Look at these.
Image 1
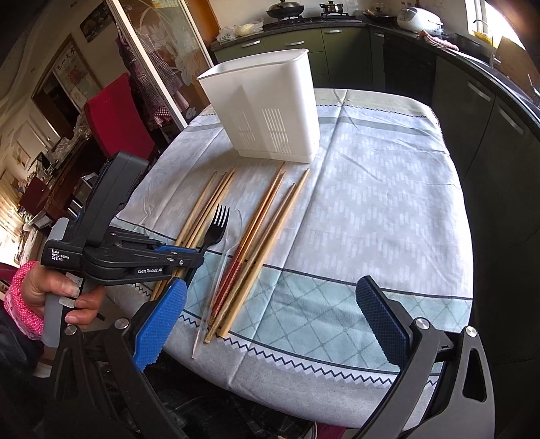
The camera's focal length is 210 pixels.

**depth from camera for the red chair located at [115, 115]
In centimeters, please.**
Maybe 74.9 cm.

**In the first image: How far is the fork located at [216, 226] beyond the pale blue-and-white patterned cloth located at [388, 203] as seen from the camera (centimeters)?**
Approximately 4.8 cm.

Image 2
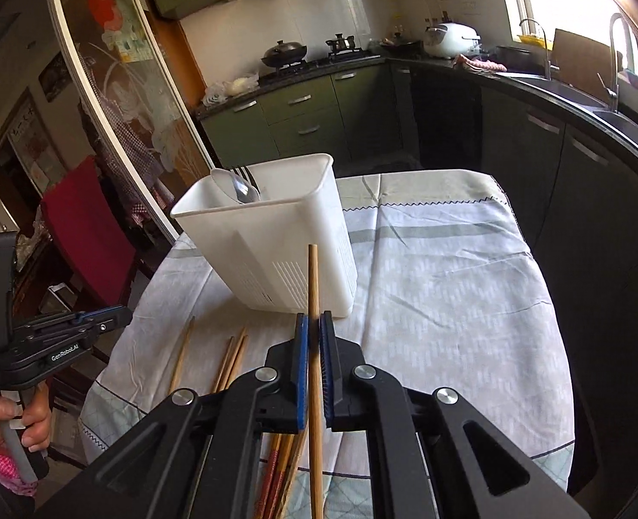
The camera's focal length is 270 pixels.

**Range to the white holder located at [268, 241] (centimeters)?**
Somewhere near 20.0 cm.

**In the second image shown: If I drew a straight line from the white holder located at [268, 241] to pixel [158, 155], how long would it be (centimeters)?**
Looks like 108.3 cm.

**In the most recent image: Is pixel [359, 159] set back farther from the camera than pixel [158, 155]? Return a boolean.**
True

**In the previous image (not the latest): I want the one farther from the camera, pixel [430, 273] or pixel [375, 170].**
Probably pixel [375, 170].

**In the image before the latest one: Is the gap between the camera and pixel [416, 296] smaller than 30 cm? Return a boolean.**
True

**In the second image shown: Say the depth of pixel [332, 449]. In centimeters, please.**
The camera is 18.4 cm from pixel [332, 449].

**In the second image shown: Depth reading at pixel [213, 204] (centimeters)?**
Looks like 24.9 cm.

